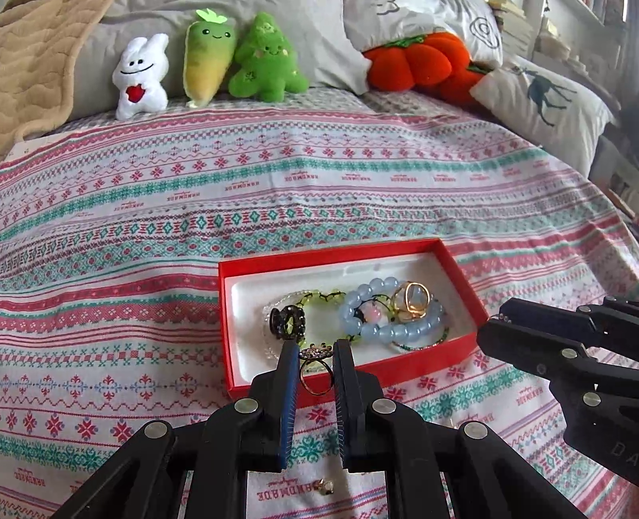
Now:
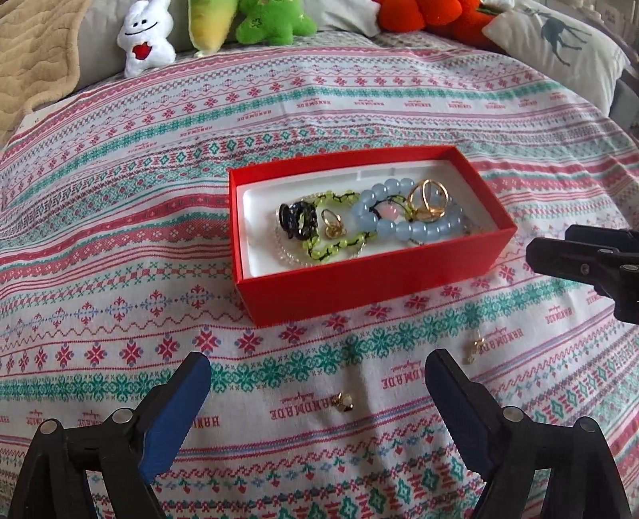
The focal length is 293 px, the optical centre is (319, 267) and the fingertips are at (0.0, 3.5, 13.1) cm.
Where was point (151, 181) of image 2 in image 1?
[138, 252]
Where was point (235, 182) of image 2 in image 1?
[224, 275]
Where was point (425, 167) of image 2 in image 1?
[409, 260]
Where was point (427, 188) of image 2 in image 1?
[410, 290]
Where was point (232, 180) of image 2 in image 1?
[221, 272]
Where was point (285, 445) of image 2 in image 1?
out of view
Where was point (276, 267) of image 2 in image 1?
[263, 366]
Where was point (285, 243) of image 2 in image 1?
[272, 344]
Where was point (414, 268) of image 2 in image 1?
[394, 368]
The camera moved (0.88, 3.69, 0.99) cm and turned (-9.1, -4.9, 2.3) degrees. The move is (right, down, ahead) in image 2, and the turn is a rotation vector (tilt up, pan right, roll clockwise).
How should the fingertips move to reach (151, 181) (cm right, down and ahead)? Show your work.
Same point in image 1: (138, 252)
Lens distortion: too large to triangulate
Depth ≈ 24.1 cm
Right of the camera ≈ -16.3 cm
Down from the camera ≈ -8.4 cm
Offset = (right, down, depth) − fingertips = (-16.3, -8.4, 24.1) − (0.0, 3.5, 13.1) = (-16.3, -11.9, 11.0) cm
Between the fingers? no
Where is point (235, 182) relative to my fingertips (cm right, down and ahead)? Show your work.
Same point in image 1: (224, 275)
Lens distortion: too large to triangulate
Depth ≈ 20.3 cm
Right of the camera ≈ -6.2 cm
Down from the camera ≈ -6.3 cm
Offset = (right, down, depth) − fingertips = (-6.2, -6.3, 20.3) − (0.0, 3.5, 13.1) = (-6.2, -9.8, 7.2) cm
Between the fingers? no
